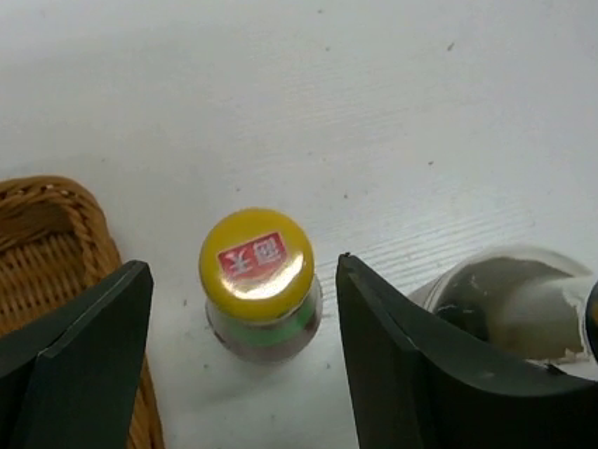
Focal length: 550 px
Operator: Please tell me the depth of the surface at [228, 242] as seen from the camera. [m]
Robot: Estimated at 0.157 metres.
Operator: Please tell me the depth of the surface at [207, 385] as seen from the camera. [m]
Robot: Estimated at 0.328 metres.
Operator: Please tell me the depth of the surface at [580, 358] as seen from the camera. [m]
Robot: Estimated at 0.134 metres.
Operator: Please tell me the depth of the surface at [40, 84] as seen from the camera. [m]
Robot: Estimated at 0.374 metres.
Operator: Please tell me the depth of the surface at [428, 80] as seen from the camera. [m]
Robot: Estimated at 0.386 metres.
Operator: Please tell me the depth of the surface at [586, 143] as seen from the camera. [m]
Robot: Estimated at 0.378 metres.
